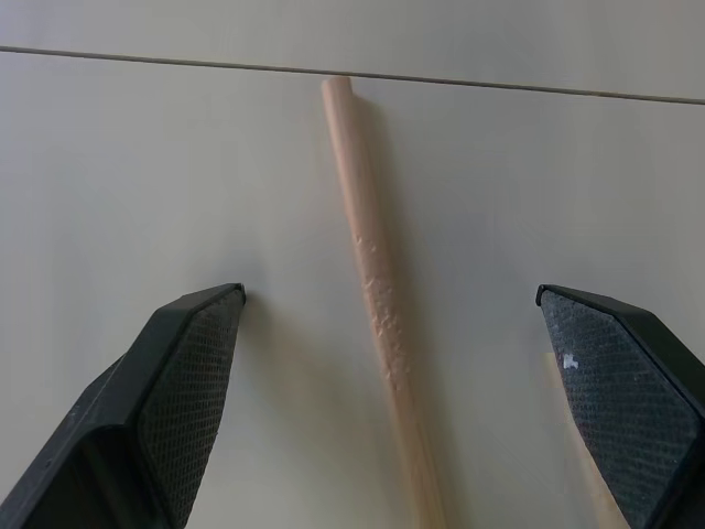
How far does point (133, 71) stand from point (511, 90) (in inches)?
3.98

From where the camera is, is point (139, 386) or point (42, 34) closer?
point (139, 386)

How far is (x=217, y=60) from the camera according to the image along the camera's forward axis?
114 mm

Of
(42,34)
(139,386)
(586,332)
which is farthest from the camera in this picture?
(42,34)

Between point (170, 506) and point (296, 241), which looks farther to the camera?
point (296, 241)

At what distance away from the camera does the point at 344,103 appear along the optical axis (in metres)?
0.111

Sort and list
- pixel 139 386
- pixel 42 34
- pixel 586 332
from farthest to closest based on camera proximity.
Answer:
1. pixel 42 34
2. pixel 586 332
3. pixel 139 386

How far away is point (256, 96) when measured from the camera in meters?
0.112

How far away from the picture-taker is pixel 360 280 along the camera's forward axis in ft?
0.350

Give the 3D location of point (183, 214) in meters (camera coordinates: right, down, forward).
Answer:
(-0.041, -0.013, 0.107)

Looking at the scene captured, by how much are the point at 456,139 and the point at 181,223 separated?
7.3 cm

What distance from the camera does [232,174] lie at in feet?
0.358

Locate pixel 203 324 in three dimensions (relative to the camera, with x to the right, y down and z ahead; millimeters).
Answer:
(-26, 10, 77)

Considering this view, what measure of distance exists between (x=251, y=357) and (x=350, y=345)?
0.024 meters

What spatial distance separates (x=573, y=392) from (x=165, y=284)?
0.094 metres

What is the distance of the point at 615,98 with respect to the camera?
0.123 meters

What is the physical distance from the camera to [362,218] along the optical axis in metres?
0.108

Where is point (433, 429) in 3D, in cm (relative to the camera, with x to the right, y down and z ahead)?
(1.9, 3.8, 10.4)

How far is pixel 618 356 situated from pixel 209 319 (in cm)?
7.1

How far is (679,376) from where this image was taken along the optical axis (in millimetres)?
61

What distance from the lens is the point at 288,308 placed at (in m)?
0.105

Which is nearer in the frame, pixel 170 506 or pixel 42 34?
pixel 170 506

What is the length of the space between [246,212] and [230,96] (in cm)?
3.1
